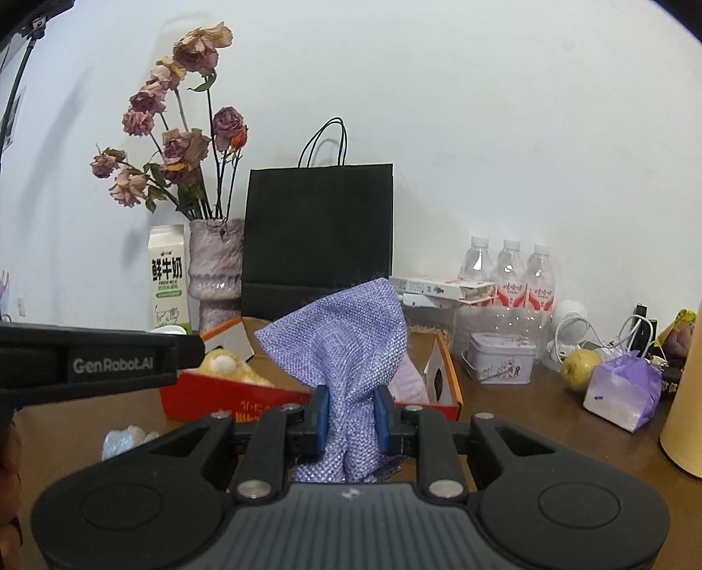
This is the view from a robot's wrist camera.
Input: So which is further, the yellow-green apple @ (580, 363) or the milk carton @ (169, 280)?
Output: The milk carton is the more distant one.
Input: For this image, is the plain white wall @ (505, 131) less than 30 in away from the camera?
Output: Yes.
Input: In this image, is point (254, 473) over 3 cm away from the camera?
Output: Yes.
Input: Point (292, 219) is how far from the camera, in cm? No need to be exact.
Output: Looks like 51 cm.
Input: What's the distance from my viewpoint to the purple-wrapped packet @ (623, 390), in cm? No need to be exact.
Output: It's roughly 31 cm from the lens.
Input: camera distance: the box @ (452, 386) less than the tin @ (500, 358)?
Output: Yes.
